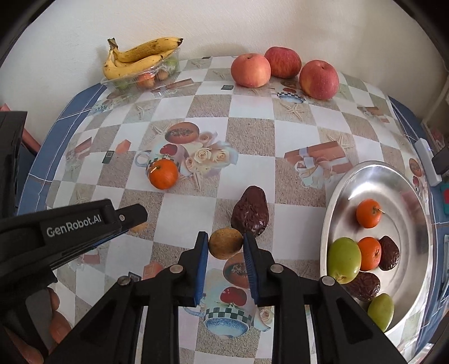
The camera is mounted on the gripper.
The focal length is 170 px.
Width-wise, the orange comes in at four centimetres.
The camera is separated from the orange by eighteen centimetres.
